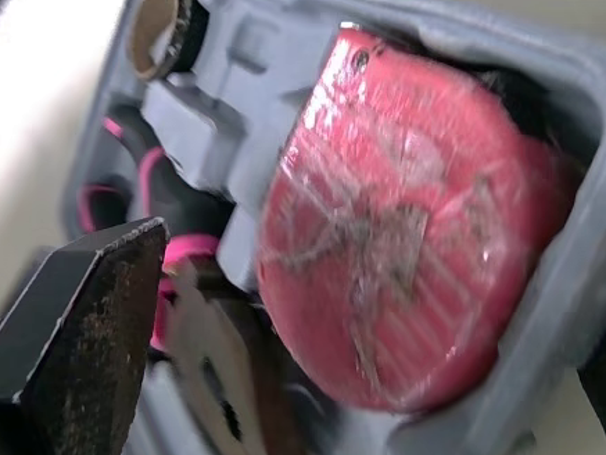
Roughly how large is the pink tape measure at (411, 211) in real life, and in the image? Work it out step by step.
Physical size ≈ 5.8 cm
Opposite edges: (327, 394), (473, 79)
Apparent size = sqrt((473 - 327)^2 + (394 - 79)^2) = 347 px
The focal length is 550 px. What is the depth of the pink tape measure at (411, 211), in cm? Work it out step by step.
Distance from the camera = focal length * physical size / apparent size = 550 * 5.8 / 347 = 9.2 cm
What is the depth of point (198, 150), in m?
0.143
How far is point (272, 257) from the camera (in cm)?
10.8
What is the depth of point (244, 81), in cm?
14.8
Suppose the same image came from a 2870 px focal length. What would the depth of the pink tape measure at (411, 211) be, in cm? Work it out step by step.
Distance from the camera = focal length * physical size / apparent size = 2870 * 5.8 / 347 = 48.0 cm
